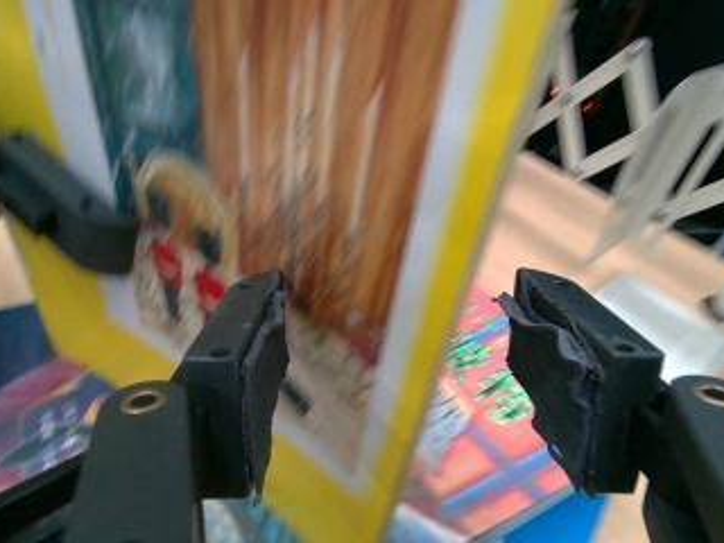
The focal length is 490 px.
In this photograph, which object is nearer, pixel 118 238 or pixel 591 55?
pixel 118 238

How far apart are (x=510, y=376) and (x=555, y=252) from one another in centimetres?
22.6

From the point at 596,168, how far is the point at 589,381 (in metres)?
0.37

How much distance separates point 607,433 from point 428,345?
3.4 cm

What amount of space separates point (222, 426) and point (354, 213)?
0.04 m

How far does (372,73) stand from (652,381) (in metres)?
0.06

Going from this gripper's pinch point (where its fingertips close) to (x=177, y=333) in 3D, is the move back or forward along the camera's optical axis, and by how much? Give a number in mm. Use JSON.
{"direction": "forward", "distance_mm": 34}

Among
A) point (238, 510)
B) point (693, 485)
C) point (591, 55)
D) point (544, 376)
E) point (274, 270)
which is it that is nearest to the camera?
point (693, 485)

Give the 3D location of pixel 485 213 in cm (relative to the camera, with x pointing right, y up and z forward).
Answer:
(2.0, 0.9, 7.9)

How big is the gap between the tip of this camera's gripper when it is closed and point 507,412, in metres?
0.11

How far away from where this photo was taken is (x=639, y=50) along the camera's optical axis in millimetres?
346

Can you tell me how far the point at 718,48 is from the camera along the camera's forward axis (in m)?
1.44

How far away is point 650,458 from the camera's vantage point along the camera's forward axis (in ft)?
0.22

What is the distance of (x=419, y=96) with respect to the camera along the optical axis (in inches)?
3.05

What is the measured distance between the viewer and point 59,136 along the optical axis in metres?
0.13

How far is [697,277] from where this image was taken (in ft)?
1.35

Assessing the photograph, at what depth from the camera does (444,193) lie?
0.08m

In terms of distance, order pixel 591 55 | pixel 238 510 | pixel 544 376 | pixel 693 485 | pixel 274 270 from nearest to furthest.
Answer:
pixel 693 485
pixel 544 376
pixel 274 270
pixel 238 510
pixel 591 55

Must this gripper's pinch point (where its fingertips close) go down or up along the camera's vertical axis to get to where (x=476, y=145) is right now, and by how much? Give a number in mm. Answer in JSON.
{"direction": "up", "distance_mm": 26}

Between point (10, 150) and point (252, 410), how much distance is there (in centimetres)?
10.8

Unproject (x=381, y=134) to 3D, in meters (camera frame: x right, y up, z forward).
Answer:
(0.003, 0.023, 0.084)

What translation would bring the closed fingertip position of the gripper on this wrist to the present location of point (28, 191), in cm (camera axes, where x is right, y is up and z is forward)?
(-9.6, 2.8, 1.6)

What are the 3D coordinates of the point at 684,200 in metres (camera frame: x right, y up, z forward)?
(0.233, 0.051, 0.354)

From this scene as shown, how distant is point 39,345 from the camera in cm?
19.3

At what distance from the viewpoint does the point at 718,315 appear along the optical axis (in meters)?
0.37

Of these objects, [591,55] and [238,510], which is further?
[591,55]
